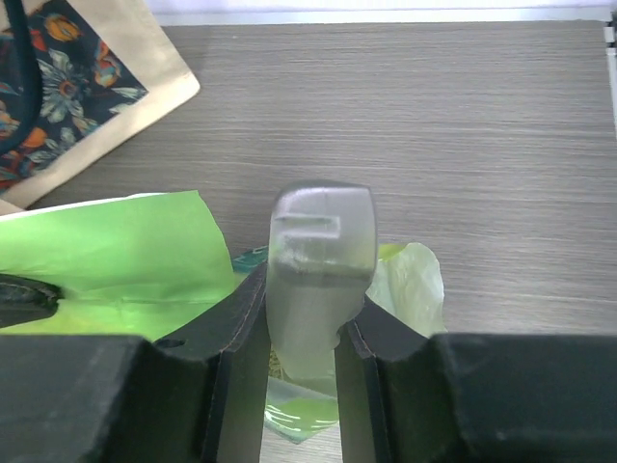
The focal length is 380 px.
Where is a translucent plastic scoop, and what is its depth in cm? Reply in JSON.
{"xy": [322, 258], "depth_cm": 7.8}
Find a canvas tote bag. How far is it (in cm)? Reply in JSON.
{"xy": [112, 72], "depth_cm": 40.7}
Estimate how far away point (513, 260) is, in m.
0.364
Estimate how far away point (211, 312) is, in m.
0.096
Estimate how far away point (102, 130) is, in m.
0.450
